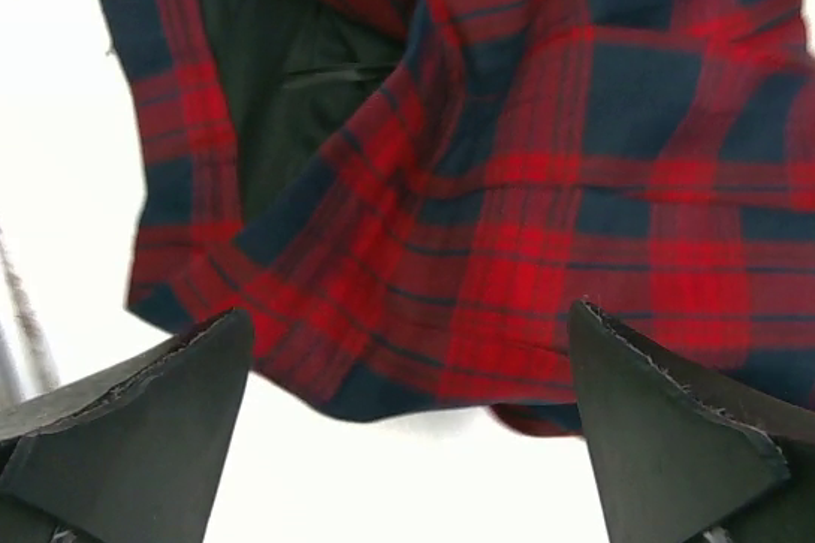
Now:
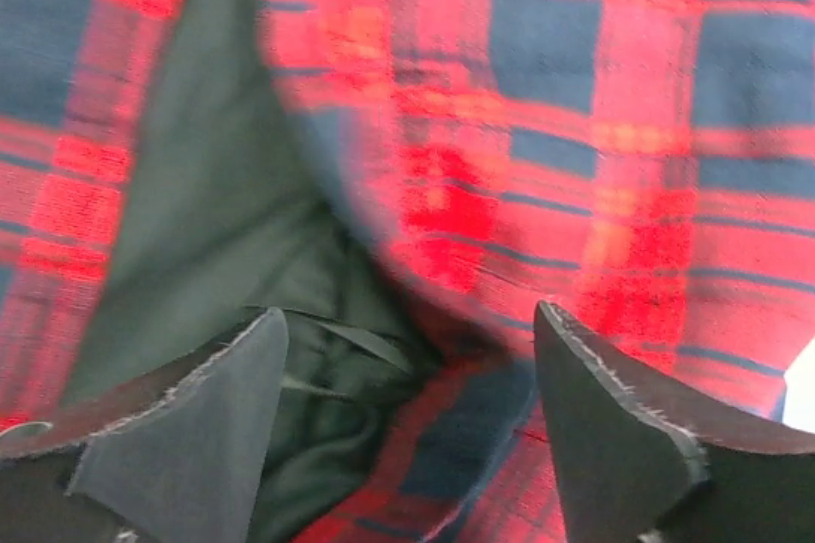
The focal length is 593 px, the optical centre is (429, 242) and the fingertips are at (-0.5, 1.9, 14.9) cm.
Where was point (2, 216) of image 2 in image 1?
[171, 128]
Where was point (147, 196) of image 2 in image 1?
[231, 74]
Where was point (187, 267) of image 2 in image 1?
[268, 93]
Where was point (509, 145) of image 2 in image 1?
out of view
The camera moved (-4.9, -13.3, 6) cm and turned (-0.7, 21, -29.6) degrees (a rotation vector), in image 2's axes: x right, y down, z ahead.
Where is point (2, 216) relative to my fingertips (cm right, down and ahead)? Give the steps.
Same point in image 1: (171, 128)
Lens distortion: small
Without the rotation = (171, 128) rotated by (0.7, -21, 29.6) degrees = (-13, -113)
Disparity in y = -113 - 216 = -329 px
Pixels from centre = -113 - 242 = -355 px
Depth = (focal length * move down - pixels from centre * move ahead) / disparity = (593 * (-13.3) - (-355) * 6) / (-329) = (-7886.9 - (-2130)) / (-329) = -5756.9 / (-329) = 17.5 cm
Right of the camera ~ -12.8 cm
Down from the camera ~ -0.8 cm
From the fingertips = (right, down, depth) - fingertips = (-12.8, -0.8, 17.5) - (-0.5, 1.9, 14.9) = (-12.3, -2.7, 2.6) cm
Between the fingers? no
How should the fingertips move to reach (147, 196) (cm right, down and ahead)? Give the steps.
Same point in image 1: (231, 74)
Lens distortion: small
Without the rotation = (231, 74) rotated by (0.7, -21, 29.6) degrees = (97, -117)
Disparity in y = -117 - 196 = -313 px
Pixels from centre = -117 - 242 = -359 px
Depth = (focal length * move down - pixels from centre * move ahead) / disparity = (593 * (-13.3) - (-359) * 6) / (-313) = (-7886.9 - (-2154)) / (-313) = -5732.9 / (-313) = 18.3 cm
Right of the camera = (x - centre x) * depth / focal length = (147 - 429) * 18.3 / 593 = -8.7 cm
Down from the camera = (y - centre y) * depth / focal length = (196 - 242) * 18.3 / 593 = -1.4 cm
From the fingertips = (right, down, depth) - fingertips = (-8.7, -1.4, 18.3) - (-0.5, 1.9, 14.9) = (-8.2, -3.3, 3.4) cm
Between the fingers? no
